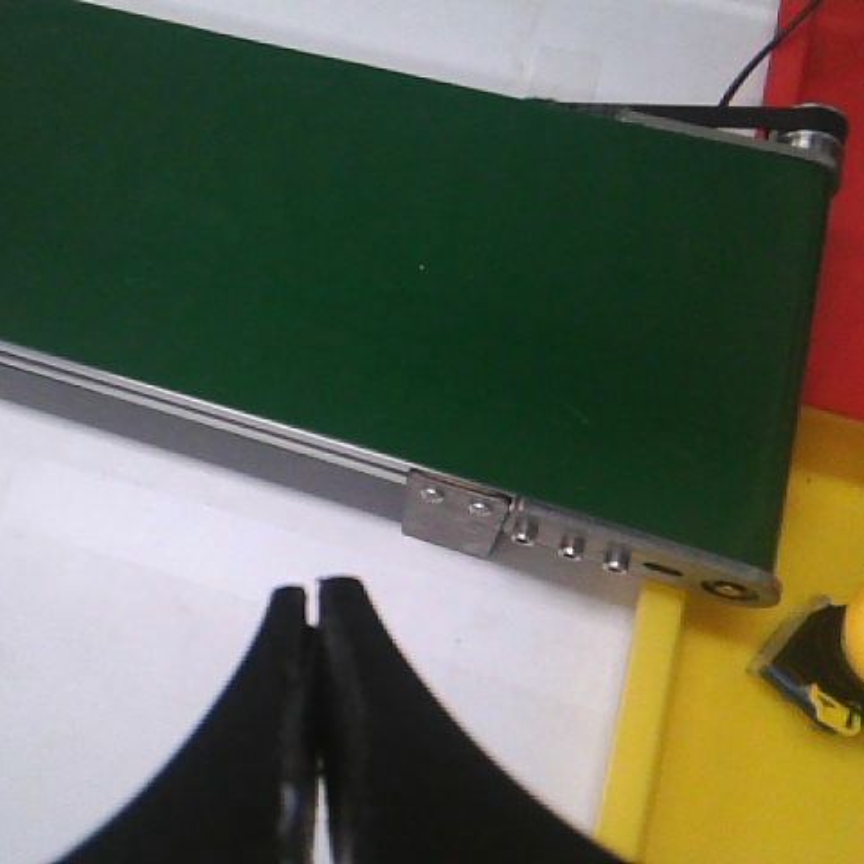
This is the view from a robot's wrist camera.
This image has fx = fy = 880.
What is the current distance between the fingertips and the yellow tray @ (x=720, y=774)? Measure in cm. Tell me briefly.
About 24.7 centimeters straight-line.
